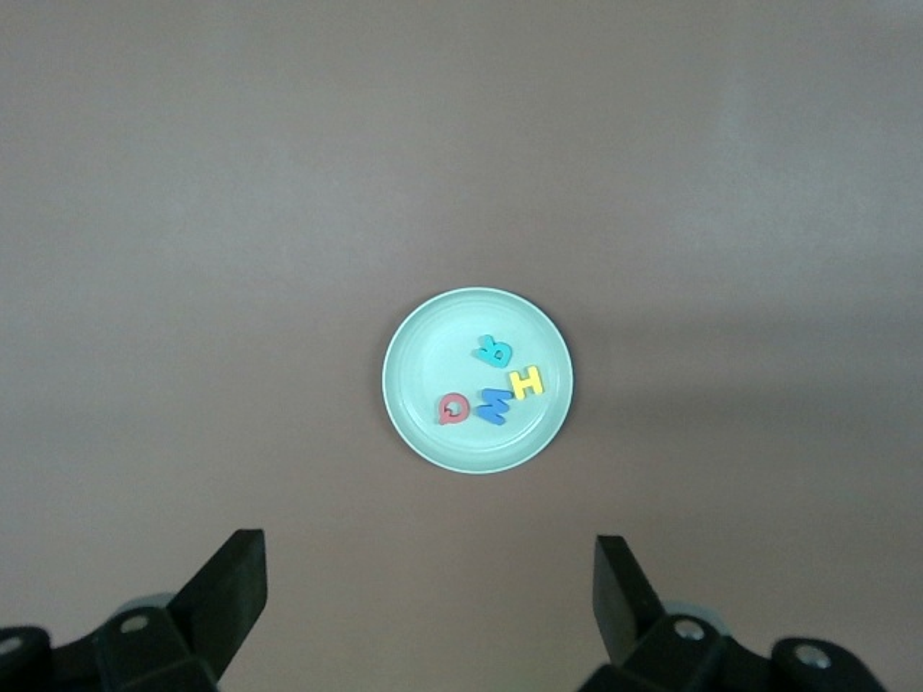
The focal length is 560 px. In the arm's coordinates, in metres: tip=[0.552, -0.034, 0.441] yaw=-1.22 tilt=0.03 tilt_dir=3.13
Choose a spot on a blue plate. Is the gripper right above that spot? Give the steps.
Blue plate: at (479, 371)
Where the gripper would land: (461, 362)
Offset right in the image: about 0.020 m
Offset up in the image: about -0.010 m
Image right, in the arm's axes = (cos(yaw), sin(yaw)) = (cos(-1.22), sin(-1.22)) = (0.344, -0.939)
Image up, in the arm's axes = (-sin(yaw), cos(yaw)) = (0.939, 0.344)
Move = offset right * image right + offset up * image up = 0.020 * (0.344, -0.939) + (-0.010) * (0.939, 0.344) = (-0.003, -0.022) m
New position = tip + move = (0.552, -0.034) + (-0.003, -0.022) = (0.549, -0.056) m
Distance to move = sqrt((-0.003)^2 + (-0.022)^2) = 0.022 m
Lined up (within 0.02 m)? 0.022 >= 0.02, so no
